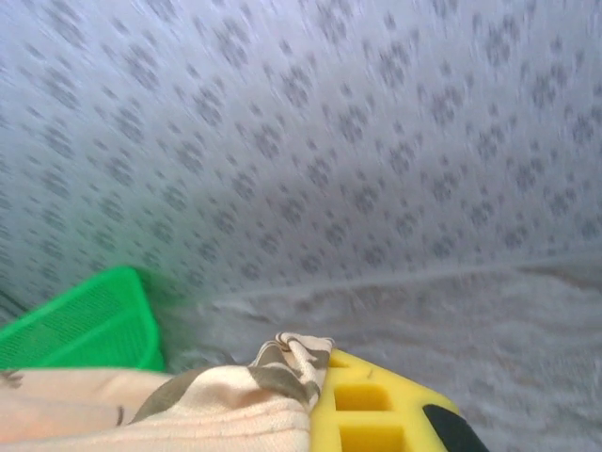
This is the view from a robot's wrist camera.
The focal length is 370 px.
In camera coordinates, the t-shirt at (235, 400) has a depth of 6.9 cm.
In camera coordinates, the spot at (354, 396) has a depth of 7.2 cm.
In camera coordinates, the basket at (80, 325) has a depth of 70.2 cm.
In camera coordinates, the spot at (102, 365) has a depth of 65.3 cm.
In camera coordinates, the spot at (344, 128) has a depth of 48.0 cm.
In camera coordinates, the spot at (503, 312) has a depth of 55.0 cm.
